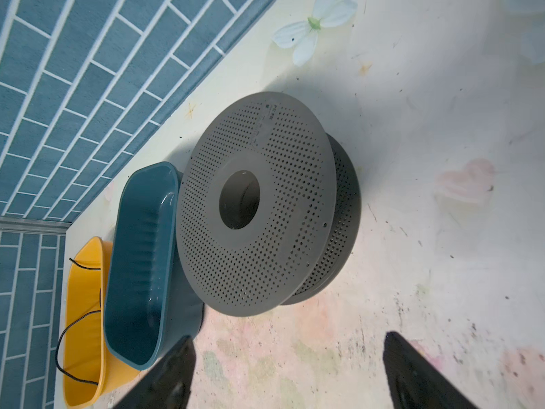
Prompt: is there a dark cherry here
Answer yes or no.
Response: no

